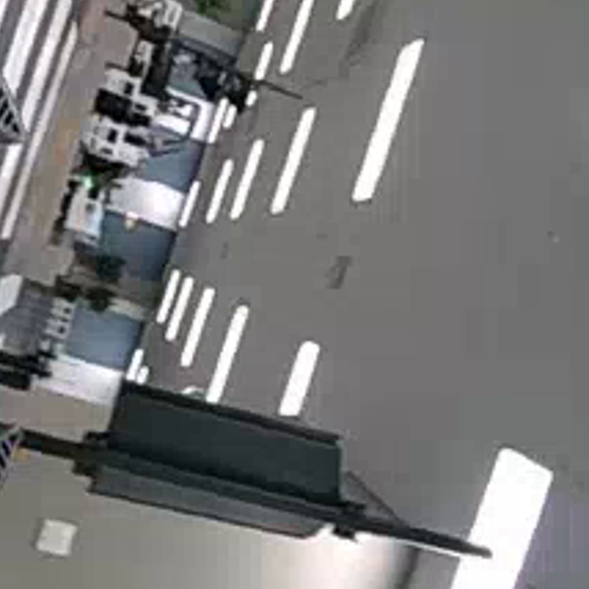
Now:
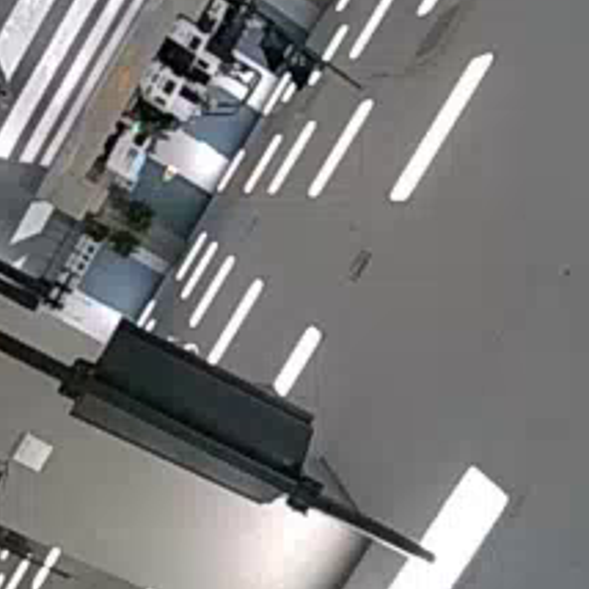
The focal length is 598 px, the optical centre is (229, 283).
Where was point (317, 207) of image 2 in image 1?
[283, 222]
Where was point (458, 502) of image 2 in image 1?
[498, 488]
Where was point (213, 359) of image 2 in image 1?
[214, 396]
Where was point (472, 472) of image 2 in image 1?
[505, 454]
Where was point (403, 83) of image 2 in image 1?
[340, 85]
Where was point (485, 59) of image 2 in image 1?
[416, 45]
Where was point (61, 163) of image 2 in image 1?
[22, 233]
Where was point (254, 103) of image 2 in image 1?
[198, 134]
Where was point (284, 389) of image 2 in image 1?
[295, 412]
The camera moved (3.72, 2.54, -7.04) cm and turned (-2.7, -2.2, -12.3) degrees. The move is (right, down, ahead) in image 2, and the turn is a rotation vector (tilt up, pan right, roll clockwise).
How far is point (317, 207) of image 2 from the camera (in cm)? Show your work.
In image 1: (283, 222)
Lens distortion: small
Corrected for the turn = (283, 222) rotated by (2.7, 2.2, 12.3) degrees = (321, 209)
Parallax in x = 321 - 317 = 4 px, too small to triangulate
Depth by eye: about 602.5 cm
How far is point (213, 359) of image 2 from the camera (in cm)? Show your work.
In image 1: (214, 396)
Lens distortion: small
Corrected for the turn = (214, 396) rotated by (2.7, 2.2, 12.3) degrees = (216, 364)
Parallax in y = 364 - 359 = 5 px, too small to triangulate
Depth by eye: about 652.8 cm
